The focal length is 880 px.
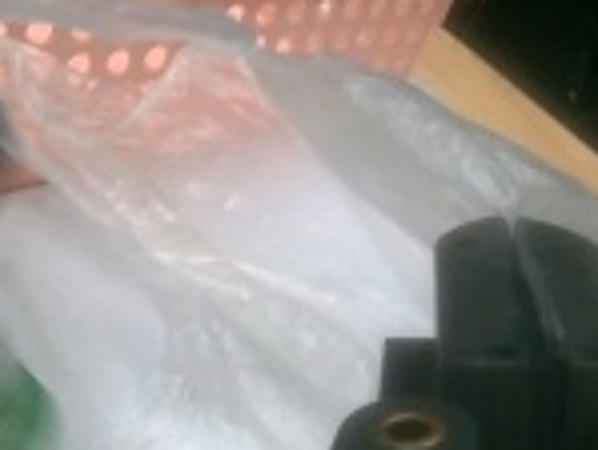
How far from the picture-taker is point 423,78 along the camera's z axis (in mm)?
524

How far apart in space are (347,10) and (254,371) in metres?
0.163

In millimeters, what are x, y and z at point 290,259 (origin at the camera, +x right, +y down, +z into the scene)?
(-2, 13, 335)

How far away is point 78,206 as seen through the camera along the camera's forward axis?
0.342 meters

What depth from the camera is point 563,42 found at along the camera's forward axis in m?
1.635

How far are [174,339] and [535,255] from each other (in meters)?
0.220

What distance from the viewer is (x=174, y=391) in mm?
291

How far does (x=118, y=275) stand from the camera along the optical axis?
12.81 inches

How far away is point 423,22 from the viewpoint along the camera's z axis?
41.1 cm

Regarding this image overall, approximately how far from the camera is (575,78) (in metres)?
1.743

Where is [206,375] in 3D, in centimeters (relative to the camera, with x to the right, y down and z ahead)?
(-3.0, 5.1, 29.9)

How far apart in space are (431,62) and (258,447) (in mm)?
330

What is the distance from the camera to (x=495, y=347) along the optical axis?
0.271ft

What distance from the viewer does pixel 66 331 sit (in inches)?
11.85

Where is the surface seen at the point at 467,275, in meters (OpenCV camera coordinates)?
(0.020, 0.006, 0.099)

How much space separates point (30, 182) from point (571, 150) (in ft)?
1.041
